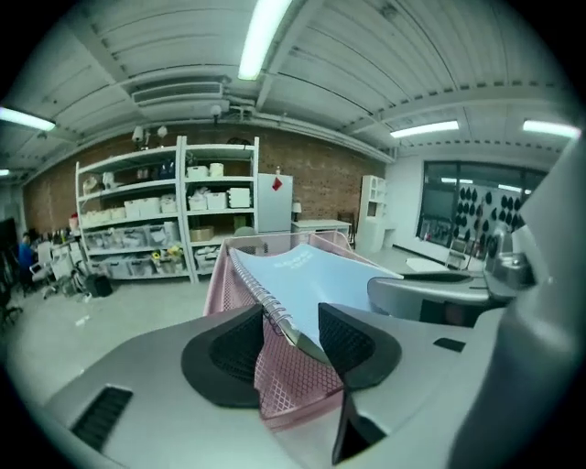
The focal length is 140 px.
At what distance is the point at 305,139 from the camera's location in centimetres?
247.8

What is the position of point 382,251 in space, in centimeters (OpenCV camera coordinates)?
(240.0, 35.9, 327.3)

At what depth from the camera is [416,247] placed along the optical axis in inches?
117.02

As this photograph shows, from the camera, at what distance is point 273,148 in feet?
7.616

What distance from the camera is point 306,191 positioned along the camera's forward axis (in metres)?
2.788

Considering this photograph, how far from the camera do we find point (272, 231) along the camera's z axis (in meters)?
2.099

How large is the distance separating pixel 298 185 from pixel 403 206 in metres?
2.979

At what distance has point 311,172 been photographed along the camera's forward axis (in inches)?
106.91

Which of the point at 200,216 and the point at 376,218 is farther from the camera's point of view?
the point at 376,218

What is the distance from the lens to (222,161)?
2.021m

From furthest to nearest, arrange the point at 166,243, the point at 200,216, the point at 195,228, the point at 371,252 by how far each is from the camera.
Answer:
1. the point at 371,252
2. the point at 200,216
3. the point at 195,228
4. the point at 166,243

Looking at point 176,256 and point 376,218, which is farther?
point 376,218

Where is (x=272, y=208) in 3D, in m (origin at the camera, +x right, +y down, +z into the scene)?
(-0.280, -0.435, 2.006)

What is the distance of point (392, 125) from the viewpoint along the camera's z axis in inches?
76.67

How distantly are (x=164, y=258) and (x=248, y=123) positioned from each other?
2.488 metres

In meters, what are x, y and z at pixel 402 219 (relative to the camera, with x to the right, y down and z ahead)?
(3.085, -0.515, 3.236)

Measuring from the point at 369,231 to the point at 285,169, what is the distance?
2.482 metres

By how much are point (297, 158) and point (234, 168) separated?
1.215 meters

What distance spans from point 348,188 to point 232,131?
9.115 feet

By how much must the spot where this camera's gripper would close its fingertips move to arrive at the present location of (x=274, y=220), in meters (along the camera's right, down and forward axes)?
(-0.266, -0.318, 1.953)

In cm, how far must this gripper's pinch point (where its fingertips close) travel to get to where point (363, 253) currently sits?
354.5

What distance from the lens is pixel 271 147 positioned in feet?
7.548

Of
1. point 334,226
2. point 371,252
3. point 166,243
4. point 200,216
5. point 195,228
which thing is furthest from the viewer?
point 371,252

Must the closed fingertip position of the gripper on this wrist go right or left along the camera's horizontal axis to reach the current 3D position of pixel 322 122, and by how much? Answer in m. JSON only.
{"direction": "right", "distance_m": 0.660}

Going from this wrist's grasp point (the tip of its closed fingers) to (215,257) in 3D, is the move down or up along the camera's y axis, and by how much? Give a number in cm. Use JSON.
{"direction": "down", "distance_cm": 21.2}

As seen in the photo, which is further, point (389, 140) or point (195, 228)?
point (389, 140)

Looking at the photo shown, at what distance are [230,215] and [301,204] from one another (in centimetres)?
141.8
